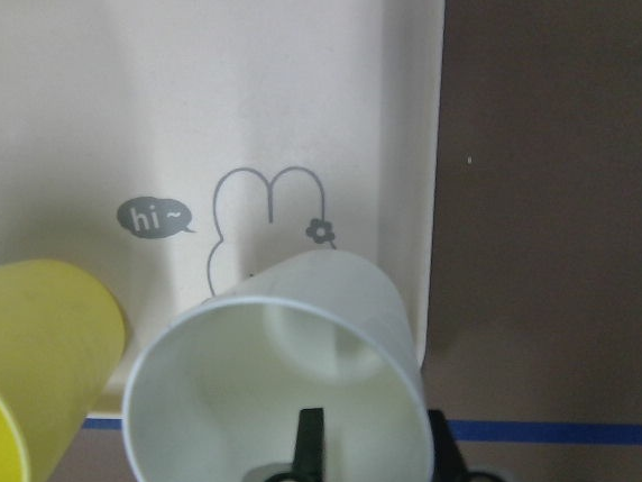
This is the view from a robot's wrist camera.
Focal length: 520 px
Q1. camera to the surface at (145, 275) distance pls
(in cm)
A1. 20.6 cm

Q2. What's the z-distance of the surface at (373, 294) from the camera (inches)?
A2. 6.7 in

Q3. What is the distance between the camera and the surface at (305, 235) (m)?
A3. 0.197 m

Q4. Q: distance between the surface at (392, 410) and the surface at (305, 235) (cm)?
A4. 7.0 cm

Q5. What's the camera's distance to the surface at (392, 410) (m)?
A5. 0.176 m

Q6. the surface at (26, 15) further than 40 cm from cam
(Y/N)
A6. N

